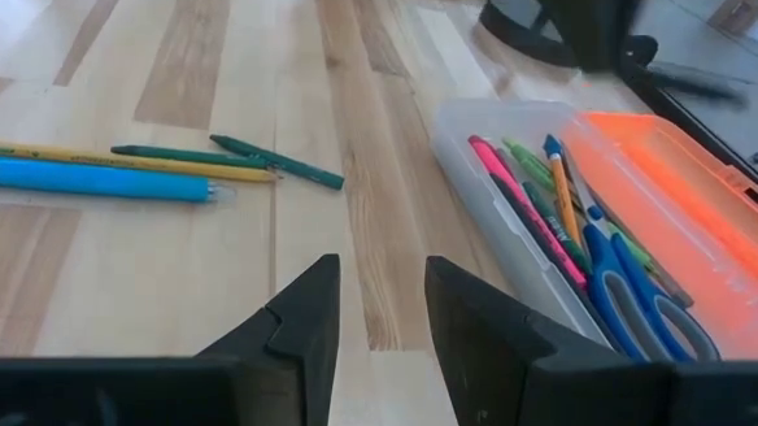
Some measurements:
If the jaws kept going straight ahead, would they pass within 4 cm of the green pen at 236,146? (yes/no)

No

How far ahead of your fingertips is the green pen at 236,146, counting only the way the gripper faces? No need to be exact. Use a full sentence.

In the gripper's forward direction, the gap from the tips to the green pen at 236,146 measures 16 cm.

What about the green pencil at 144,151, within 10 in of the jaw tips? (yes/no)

Yes

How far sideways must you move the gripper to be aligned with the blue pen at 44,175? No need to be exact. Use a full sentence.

The left/right displacement of the blue pen at 44,175 relative to the tool tip is 16 cm left.

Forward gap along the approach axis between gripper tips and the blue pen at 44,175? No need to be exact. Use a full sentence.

Measured along the approach axis, the fingertips are short of the blue pen at 44,175 by 10 cm.

